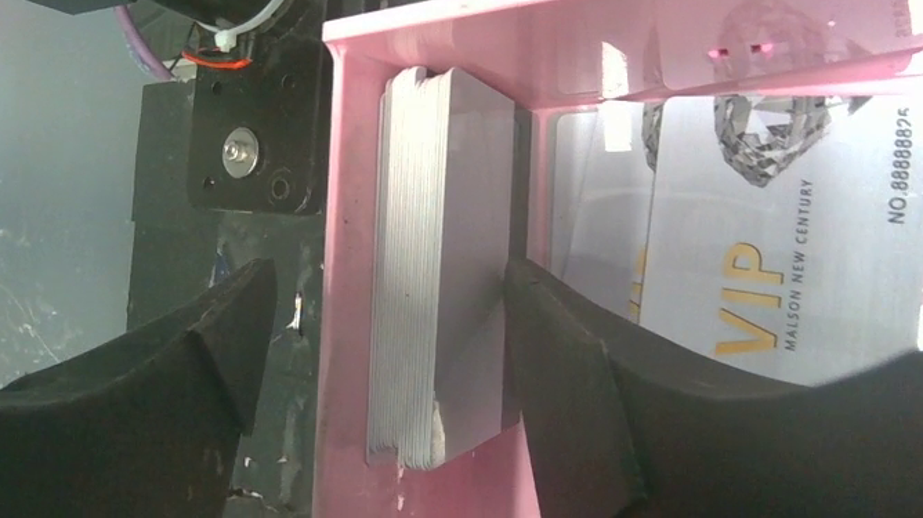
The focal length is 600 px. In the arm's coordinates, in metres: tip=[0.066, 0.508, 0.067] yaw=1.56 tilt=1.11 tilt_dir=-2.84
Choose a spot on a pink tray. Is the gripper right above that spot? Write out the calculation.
Pink tray: at (547, 35)
Spot straight below the gripper: (442, 266)
Offset right in the picture ≈ 0.054 m
Offset up in the picture ≈ 0.042 m
Picture right, in the arm's axes = (cos(yaw), sin(yaw)) = (cos(1.56), sin(1.56)) = (0.011, 1.000)
Picture up, in the arm's axes = (-sin(yaw), cos(yaw)) = (-1.000, 0.011)
Move = offset right * picture right + offset up * picture up = 0.054 * (0.011, 1.000) + 0.042 * (-1.000, 0.011) = (-0.041, 0.054) m
New position = tip + move = (0.066, 0.508) + (-0.041, 0.054) = (0.025, 0.562) m
Length of the move = sqrt((-0.041)^2 + 0.054^2) = 0.068 m
Lined up (within 0.02 m)? 0.068 >= 0.02, so no
